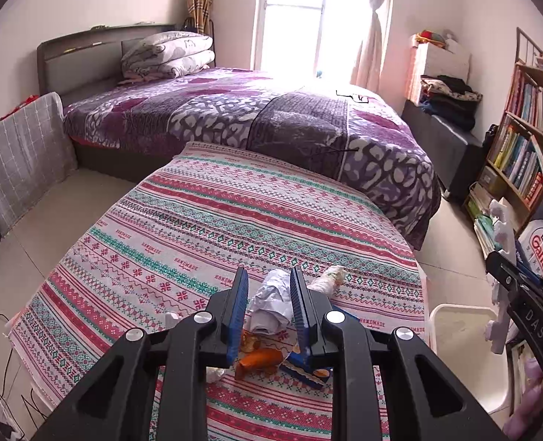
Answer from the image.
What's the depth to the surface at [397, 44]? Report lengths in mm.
1541

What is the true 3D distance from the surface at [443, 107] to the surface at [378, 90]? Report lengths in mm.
929

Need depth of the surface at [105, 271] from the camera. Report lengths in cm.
28.4

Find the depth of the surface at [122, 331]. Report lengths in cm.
22.2

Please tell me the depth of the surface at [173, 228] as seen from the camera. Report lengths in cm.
36.9

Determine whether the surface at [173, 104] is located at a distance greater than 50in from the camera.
no

